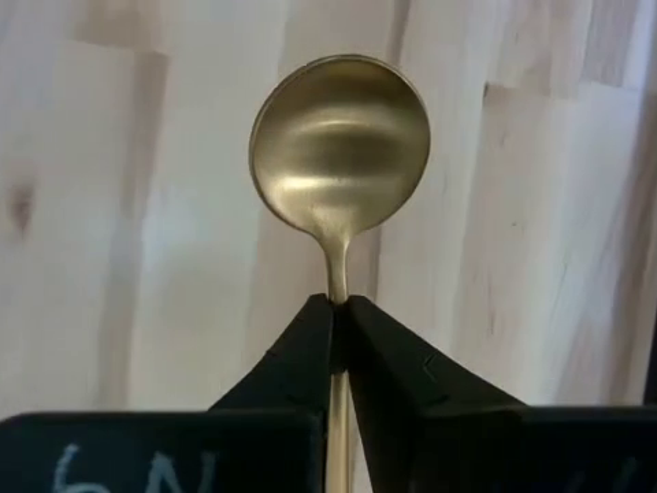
**How much depth separates the gold spoon at <338, 137> from the spot at <541, 325>?**
10.8 cm

